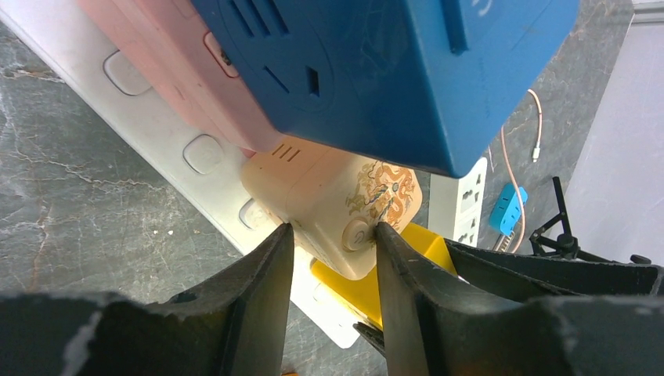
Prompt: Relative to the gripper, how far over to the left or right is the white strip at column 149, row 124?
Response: left: 2.8 inches

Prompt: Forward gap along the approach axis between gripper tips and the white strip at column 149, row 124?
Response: roughly 0.9 inches

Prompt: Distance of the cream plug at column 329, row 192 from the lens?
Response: roughly 4.8 inches

